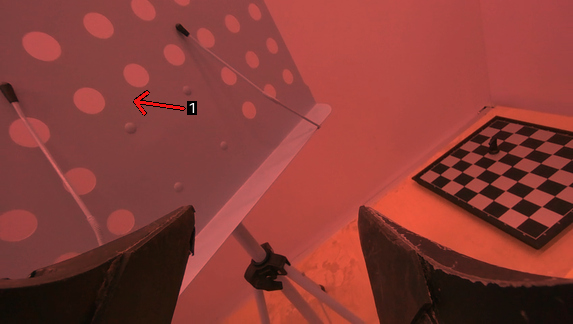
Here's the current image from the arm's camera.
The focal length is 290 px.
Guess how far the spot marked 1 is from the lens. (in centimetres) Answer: 23.9 cm
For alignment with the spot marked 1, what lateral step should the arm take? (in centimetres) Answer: Left 12.0 cm
